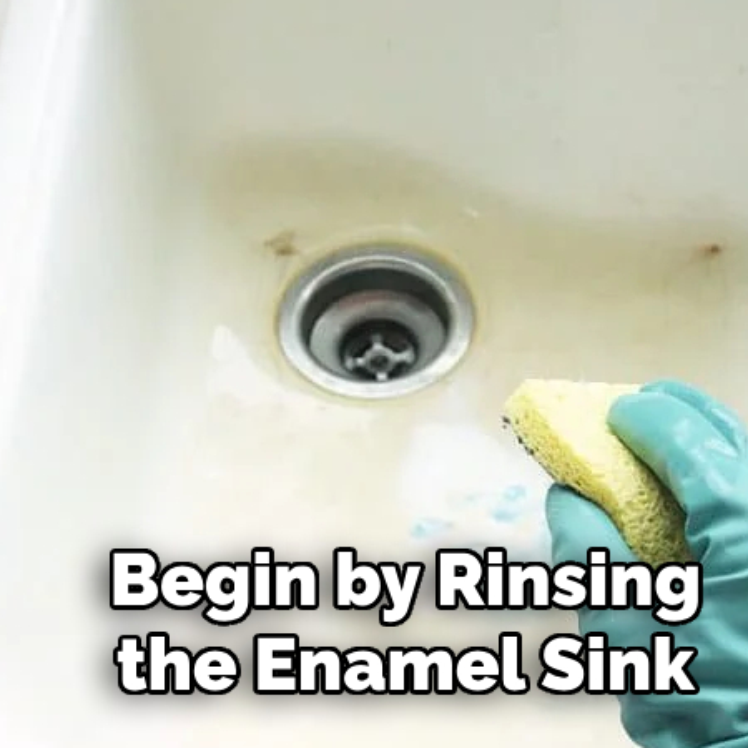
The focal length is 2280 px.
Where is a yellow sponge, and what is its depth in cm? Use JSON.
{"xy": [597, 461], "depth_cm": 104.4}
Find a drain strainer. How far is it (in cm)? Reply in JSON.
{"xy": [376, 321], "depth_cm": 131.7}
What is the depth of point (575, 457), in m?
1.047
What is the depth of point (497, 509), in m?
1.214
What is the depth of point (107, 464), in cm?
118.1
